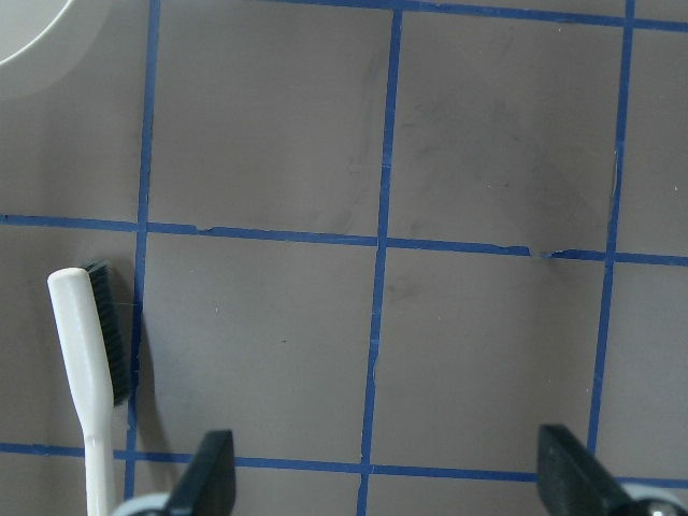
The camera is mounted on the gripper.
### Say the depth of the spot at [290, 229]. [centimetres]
50.9

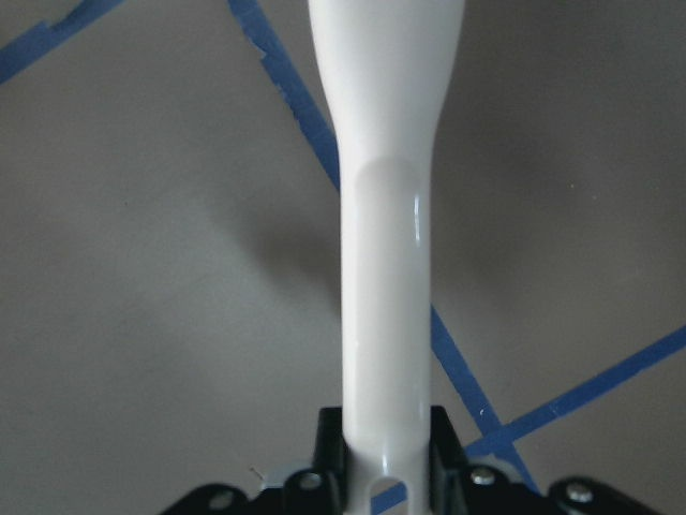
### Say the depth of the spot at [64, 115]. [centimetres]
18.2

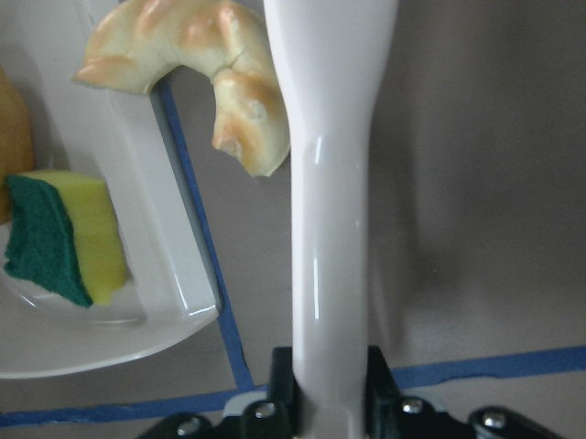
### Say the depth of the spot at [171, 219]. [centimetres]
21.1

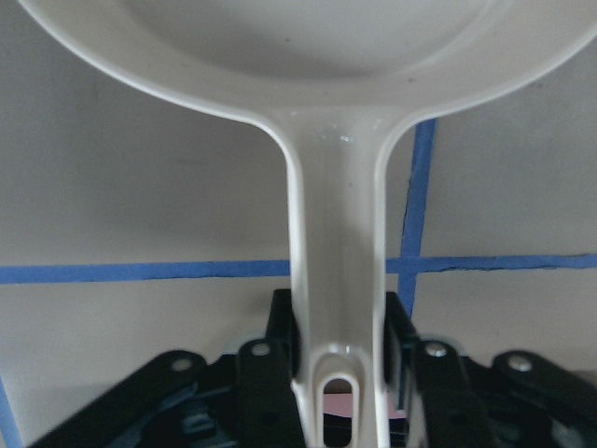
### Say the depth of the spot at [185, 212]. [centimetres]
22.1

